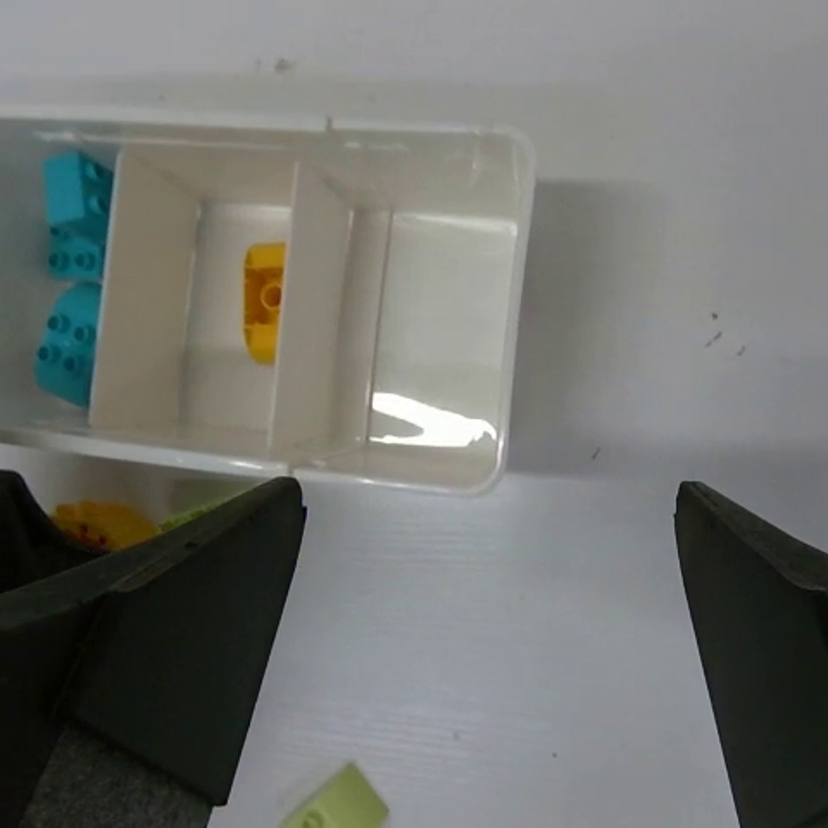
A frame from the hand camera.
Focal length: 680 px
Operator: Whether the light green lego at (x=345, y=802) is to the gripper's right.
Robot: no
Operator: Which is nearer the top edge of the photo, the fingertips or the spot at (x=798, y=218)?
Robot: the spot at (x=798, y=218)
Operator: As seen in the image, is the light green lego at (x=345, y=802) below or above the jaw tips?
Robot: below
